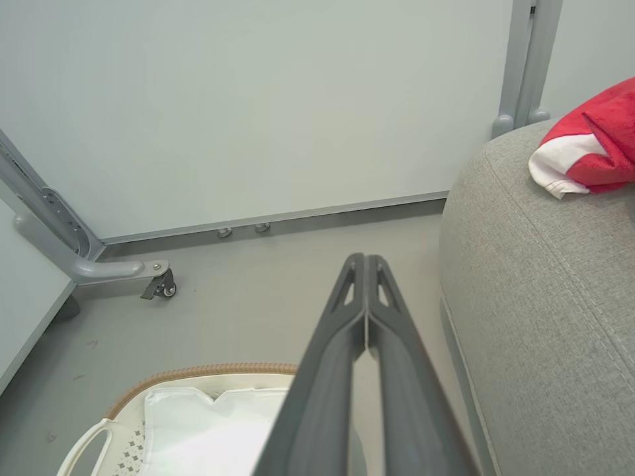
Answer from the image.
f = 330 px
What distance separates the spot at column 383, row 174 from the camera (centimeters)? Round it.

68

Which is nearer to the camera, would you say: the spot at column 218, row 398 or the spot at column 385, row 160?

spot at column 218, row 398

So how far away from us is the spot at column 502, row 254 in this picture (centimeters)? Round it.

27

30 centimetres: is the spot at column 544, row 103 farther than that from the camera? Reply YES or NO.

YES

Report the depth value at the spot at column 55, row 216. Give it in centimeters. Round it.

77

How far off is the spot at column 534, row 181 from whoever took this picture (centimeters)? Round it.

27

